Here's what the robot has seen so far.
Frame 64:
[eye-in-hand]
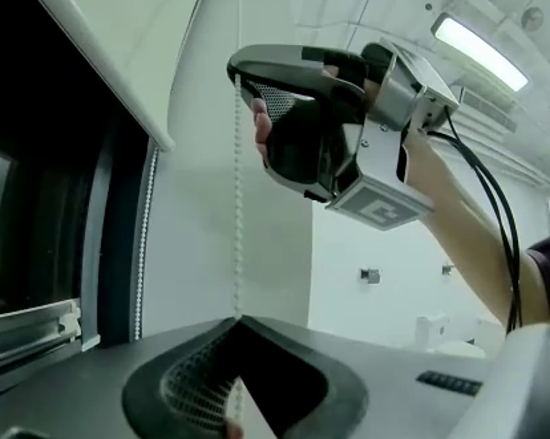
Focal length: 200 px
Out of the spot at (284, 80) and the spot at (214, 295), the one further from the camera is the spot at (214, 295).
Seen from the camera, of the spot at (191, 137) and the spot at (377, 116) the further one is the spot at (191, 137).
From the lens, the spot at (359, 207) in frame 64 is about 6.0 inches away.
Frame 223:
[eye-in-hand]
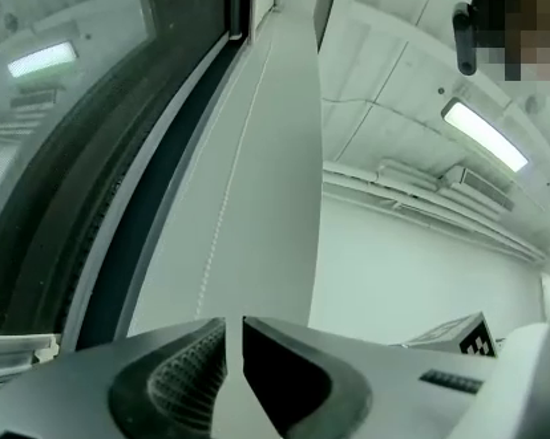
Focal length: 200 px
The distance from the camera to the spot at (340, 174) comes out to 86.9 inches.
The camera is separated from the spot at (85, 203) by 6.5 inches.
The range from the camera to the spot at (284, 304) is 10.1 inches.
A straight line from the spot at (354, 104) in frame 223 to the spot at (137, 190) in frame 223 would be 78.2 inches long.
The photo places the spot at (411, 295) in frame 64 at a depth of 77.7 inches.
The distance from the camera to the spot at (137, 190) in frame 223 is 9.4 inches.
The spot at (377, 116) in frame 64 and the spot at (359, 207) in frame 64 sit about 2.6 inches from each other.
